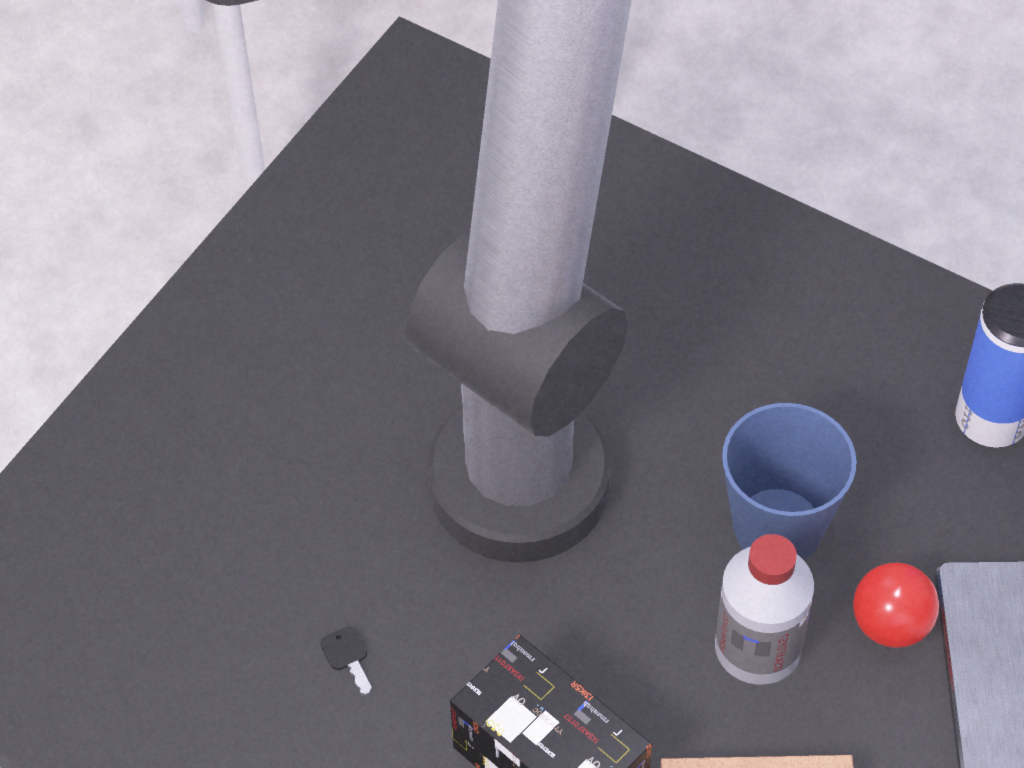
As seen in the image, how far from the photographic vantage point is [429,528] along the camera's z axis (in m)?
1.660

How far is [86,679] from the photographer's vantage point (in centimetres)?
159.6

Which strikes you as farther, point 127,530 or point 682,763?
point 127,530

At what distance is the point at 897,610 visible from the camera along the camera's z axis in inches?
61.47

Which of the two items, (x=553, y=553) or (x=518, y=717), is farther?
(x=553, y=553)

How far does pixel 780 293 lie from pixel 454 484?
0.307 meters

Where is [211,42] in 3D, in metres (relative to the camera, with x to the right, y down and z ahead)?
(-0.384, -0.437, 3.025)

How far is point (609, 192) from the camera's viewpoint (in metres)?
1.827

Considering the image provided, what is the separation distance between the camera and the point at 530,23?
128.8 cm

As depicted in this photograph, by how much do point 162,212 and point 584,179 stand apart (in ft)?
5.135

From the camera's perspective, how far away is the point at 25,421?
8.865 feet

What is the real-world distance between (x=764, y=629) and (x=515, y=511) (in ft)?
0.664

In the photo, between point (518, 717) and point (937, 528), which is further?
point (937, 528)

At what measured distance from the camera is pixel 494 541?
162.0cm

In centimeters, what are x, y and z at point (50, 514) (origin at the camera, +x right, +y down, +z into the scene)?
(-32.6, 9.2, 167.0)

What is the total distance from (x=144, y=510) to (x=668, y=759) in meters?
0.417

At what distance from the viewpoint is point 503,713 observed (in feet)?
4.923
